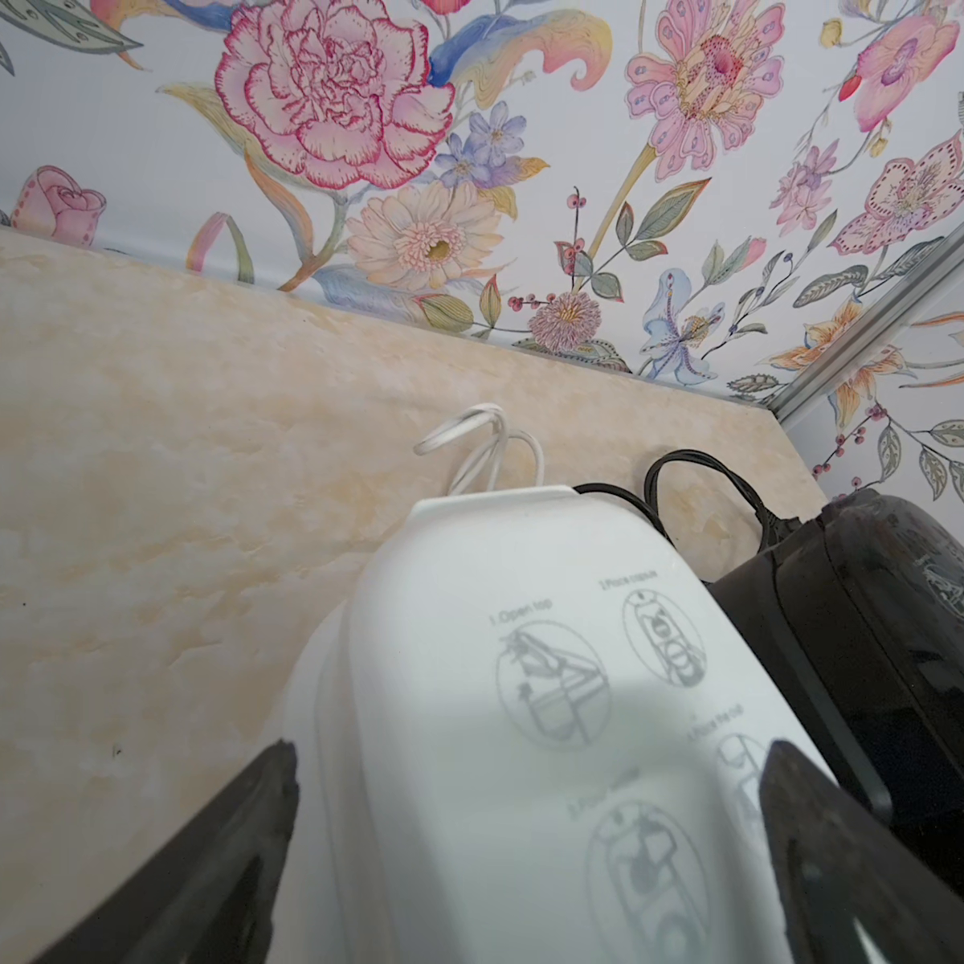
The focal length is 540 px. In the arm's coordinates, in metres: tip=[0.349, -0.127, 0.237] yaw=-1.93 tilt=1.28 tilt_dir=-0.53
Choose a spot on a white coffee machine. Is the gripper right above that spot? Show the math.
White coffee machine: pixel (520, 652)
Where the gripper would land: (533, 776)
Offset right in the picture ≈ -0.005 m
Offset up in the picture ≈ 0.018 m
Picture right, in the arm's axes = (cos(yaw), sin(yaw)) = (cos(-1.93), sin(-1.93)) = (-0.352, -0.936)
Picture up, in the arm's axes = (-sin(yaw), cos(yaw)) = (0.936, -0.352)
Move = offset right × picture right + offset up × picture up = -0.005 × (-0.352, -0.936) + 0.018 × (0.936, -0.352) = (0.019, -0.002) m
Target = tip + move = (0.349, -0.127) + (0.019, -0.002) = (0.368, -0.129) m
Distance to move = √(0.019² + (-0.002)²) = 0.019 m
Lined up (within 0.02 m)? 0.019 < 0.02, so yes
